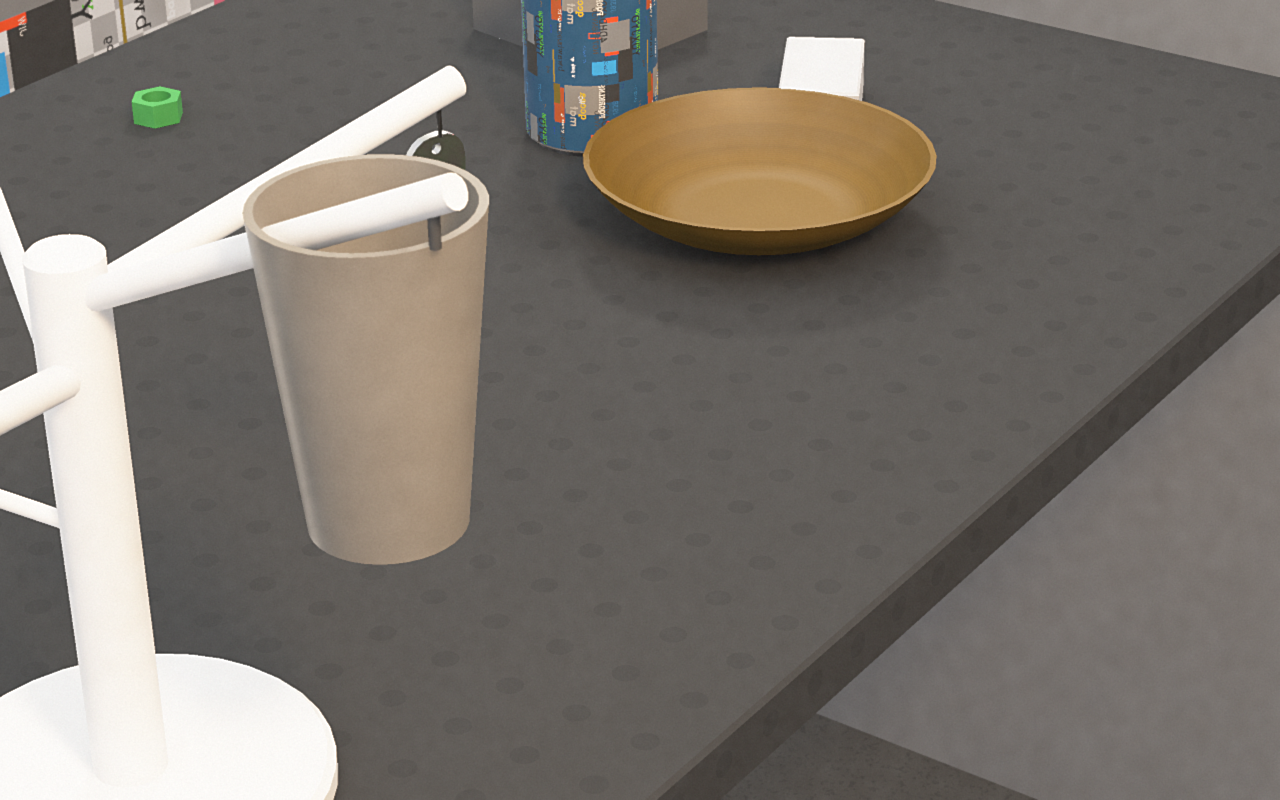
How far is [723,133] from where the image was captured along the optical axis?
57.68 inches

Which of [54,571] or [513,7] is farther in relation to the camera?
[513,7]

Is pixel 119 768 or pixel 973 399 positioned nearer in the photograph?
pixel 119 768

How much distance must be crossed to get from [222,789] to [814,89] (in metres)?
0.65

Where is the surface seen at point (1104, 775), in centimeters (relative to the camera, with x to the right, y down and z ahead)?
(36.8, 29.8, 213.9)

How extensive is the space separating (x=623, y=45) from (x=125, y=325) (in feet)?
1.05

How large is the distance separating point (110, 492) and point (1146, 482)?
1.22m

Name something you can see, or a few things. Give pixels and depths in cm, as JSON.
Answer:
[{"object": "cup", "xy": [375, 358], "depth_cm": 80.4}, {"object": "nut", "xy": [157, 107], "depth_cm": 152.3}]

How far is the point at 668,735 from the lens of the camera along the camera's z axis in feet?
3.33

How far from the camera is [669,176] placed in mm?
1439

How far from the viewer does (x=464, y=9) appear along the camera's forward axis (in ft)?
5.53

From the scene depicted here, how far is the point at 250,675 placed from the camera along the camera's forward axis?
1.03 meters

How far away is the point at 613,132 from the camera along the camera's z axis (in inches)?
56.36

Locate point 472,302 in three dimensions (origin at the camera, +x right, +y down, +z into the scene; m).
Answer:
(-0.051, -0.030, 0.818)

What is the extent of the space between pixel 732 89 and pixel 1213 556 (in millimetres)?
699

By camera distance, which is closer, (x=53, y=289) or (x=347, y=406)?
(x=347, y=406)

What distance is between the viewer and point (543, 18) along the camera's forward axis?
1.45 m

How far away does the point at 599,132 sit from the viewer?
1.42m
